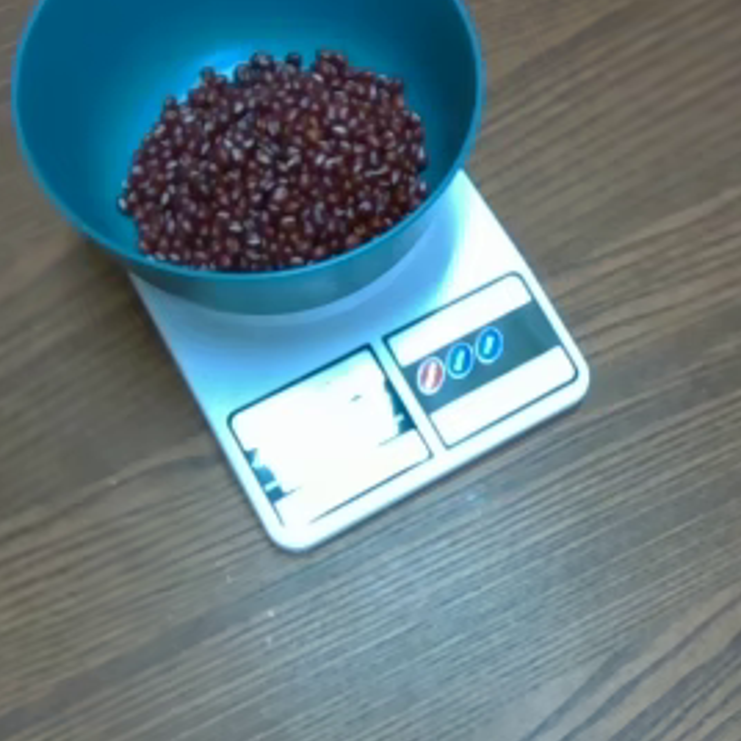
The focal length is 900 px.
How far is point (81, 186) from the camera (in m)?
0.339
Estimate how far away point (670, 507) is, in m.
0.386
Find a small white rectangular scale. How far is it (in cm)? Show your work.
Pixel: (360, 391)
Edges: (209, 421), (522, 255)
Apparent span = sqrt((522 - 209)^2 + (421 - 255)^2) = 354 px
Physical span ≈ 15.2 cm
Distance = focal length * physical span / apparent span = 900 * 15.2 / 354 = 38.6 cm
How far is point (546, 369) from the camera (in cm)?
38.4
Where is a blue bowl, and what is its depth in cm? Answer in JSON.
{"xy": [125, 29], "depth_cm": 35.7}
